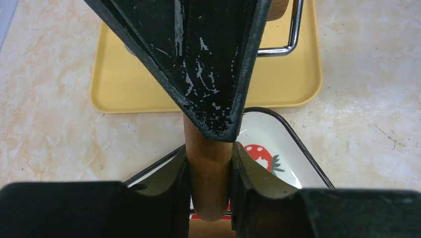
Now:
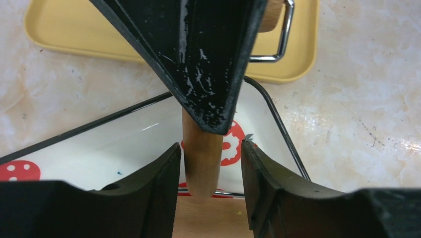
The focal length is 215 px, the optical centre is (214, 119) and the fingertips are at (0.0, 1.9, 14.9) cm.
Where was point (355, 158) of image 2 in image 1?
[377, 162]
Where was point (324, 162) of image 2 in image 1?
[348, 170]
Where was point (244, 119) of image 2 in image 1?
[269, 143]
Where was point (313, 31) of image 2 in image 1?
[317, 54]
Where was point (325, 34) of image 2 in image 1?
[329, 54]
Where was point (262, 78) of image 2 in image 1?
[277, 106]
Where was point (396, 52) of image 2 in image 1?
[403, 55]
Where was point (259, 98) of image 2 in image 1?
[278, 124]
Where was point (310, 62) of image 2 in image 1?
[319, 82]
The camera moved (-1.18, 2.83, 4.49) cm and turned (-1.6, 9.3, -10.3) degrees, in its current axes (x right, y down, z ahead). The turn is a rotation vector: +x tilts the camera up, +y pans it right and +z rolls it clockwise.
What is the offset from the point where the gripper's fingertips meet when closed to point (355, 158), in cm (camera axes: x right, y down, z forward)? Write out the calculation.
Same point in image 1: (377, 162)
Lens distortion: small
With the camera's turn undone = (377, 162) rotated by (1.6, -9.3, 10.3) degrees = (319, 175)
Disparity in x = 319 - 355 = -36 px
Pixels from centre = 319 - 214 = 105 px
Depth = (focal length * move right - pixels from centre * move ahead) / disparity = (215 * (-1.18) - 105 * 4.49) / (-36) = (-253.7 - 471.45) / (-36) = -725.15 / (-36) = 20.1 cm
Right of the camera ≈ 13.4 cm
Down from the camera ≈ 3.8 cm
From the fingertips = (right, down, depth) - fingertips = (13.4, 3.8, 20.1) - (0.0, 1.9, 14.9) = (13.4, 1.9, 5.2) cm
If I closed now, would that point be between the fingertips? no
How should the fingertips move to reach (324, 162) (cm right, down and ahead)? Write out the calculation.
Same point in image 1: (348, 170)
Lens distortion: small
With the camera's turn undone = (348, 170) rotated by (1.6, -9.3, 10.3) degrees = (294, 178)
Disparity in x = 294 - 324 = -30 px
Pixels from centre = 294 - 214 = 80 px
Depth = (focal length * move right - pixels from centre * move ahead) / disparity = (215 * (-1.18) - 80 * 4.49) / (-30) = (-253.7 - 359.2) / (-30) = -612.9 / (-30) = 20.4 cm
Right of the camera ≈ 10.6 cm
Down from the camera ≈ 4.2 cm
From the fingertips = (right, down, depth) - fingertips = (10.6, 4.2, 20.4) - (0.0, 1.9, 14.9) = (10.6, 2.3, 5.5) cm
If I closed now, would that point be between the fingertips? no
